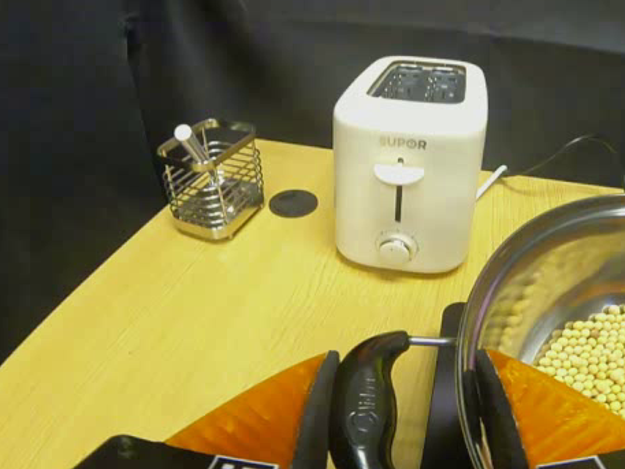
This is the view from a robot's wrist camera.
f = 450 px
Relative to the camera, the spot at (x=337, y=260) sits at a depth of 420 millimeters.
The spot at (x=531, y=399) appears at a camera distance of 109 millimeters.
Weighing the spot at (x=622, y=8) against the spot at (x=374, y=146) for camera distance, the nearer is the spot at (x=374, y=146).
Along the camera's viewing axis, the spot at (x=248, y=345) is 339 millimeters out.
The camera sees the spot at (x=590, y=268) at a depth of 218 millimeters.
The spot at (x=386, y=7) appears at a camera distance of 585 millimeters.
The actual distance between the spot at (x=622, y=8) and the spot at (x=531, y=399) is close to 654 millimeters.
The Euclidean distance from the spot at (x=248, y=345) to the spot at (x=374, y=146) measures 203 millimeters.
